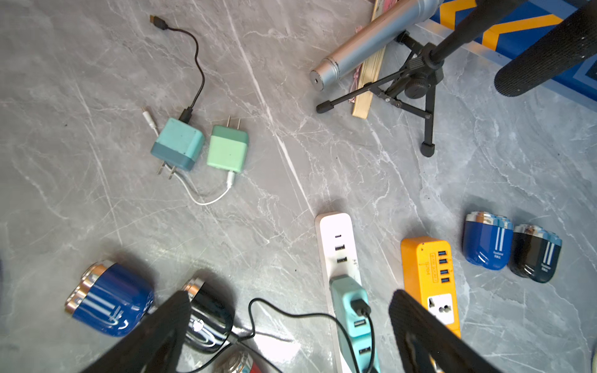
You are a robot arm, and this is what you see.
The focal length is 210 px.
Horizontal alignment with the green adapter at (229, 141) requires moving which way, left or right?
left

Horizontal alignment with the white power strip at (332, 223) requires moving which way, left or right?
right

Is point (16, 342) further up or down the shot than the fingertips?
down

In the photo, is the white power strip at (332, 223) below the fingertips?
no

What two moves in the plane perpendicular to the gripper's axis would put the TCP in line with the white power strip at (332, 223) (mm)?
right by 49 mm, down by 67 mm

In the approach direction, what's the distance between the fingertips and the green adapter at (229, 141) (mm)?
175 mm

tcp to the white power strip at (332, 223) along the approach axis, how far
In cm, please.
14.3 cm

